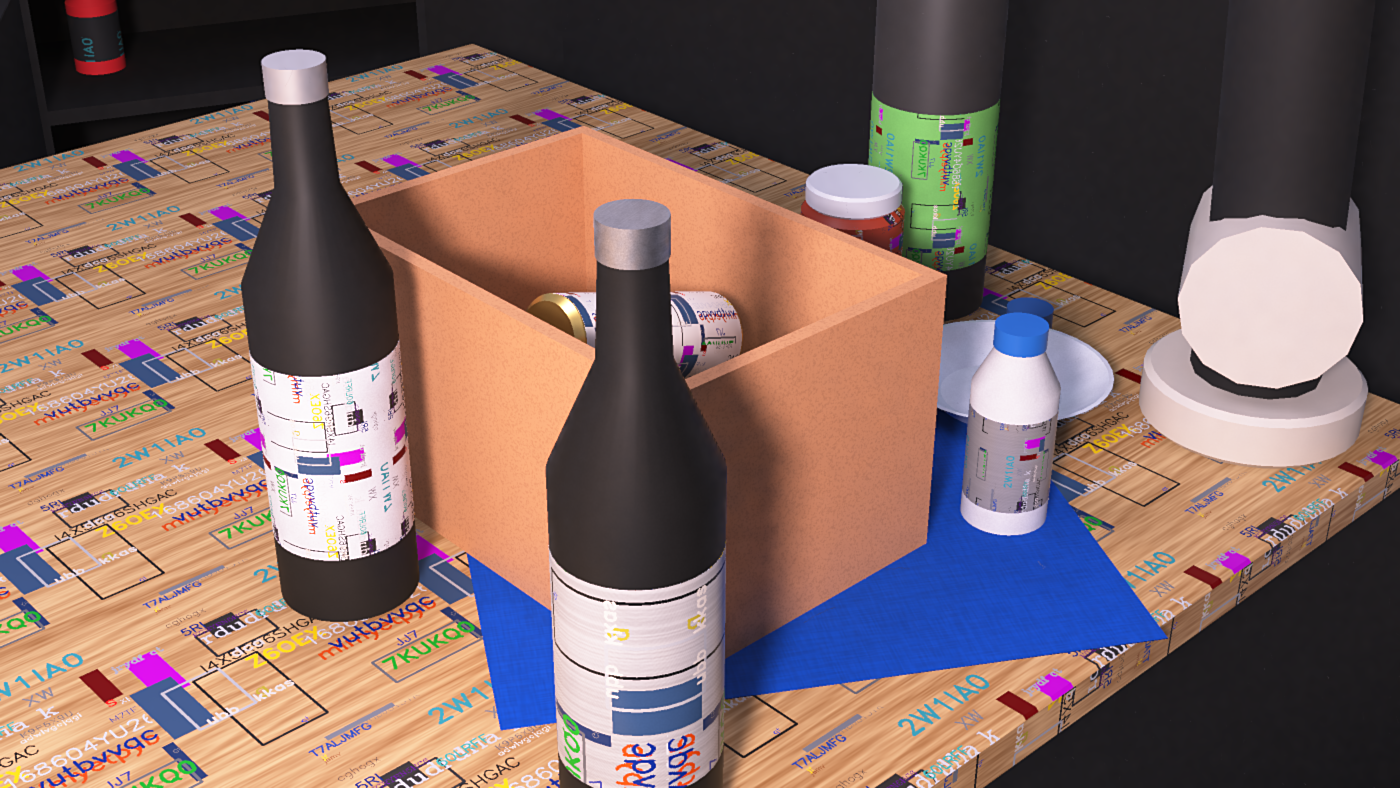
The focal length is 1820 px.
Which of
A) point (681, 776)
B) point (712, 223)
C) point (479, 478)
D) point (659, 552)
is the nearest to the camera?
point (659, 552)

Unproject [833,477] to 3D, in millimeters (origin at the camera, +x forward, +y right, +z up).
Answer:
(956, 70, -44)

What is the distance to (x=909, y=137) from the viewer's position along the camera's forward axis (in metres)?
1.228

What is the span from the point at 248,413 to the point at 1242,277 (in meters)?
0.626

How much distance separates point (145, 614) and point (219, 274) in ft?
1.418

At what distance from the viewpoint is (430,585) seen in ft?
3.300

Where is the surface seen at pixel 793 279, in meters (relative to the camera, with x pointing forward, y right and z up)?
(1.039, 0.054, 0.066)

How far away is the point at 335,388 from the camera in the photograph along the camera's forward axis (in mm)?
908

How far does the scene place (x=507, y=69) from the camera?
5.781 feet

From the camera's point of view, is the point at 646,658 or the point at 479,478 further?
the point at 479,478

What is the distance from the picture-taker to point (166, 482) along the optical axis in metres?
1.099

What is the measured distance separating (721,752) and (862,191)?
1.542 ft

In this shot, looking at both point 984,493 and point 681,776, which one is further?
point 984,493

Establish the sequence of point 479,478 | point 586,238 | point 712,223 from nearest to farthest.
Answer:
point 479,478, point 712,223, point 586,238

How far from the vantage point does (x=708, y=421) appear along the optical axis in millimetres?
868

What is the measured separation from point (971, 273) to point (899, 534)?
32.1 cm

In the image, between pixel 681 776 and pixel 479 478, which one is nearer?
pixel 681 776

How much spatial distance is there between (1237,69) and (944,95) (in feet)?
0.716

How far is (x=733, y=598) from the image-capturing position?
0.934m

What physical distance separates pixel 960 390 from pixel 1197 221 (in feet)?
0.605

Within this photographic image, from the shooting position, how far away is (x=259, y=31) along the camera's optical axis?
2213 mm

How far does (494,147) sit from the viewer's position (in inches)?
62.29

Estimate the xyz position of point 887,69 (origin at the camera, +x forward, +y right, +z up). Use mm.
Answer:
(1220, 126, 218)
